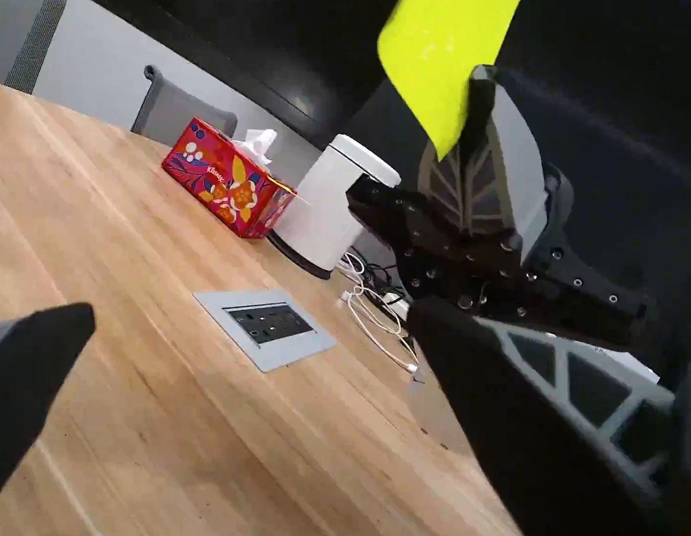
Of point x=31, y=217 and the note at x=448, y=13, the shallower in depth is the note at x=448, y=13.
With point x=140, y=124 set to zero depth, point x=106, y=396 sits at -718mm.
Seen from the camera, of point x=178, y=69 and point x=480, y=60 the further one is point x=178, y=69.
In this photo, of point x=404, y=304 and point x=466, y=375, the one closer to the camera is point x=466, y=375.
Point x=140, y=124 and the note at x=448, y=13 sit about 1061mm from each other.
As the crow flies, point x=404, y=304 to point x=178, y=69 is 1216mm.
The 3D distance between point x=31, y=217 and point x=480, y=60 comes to 422mm.
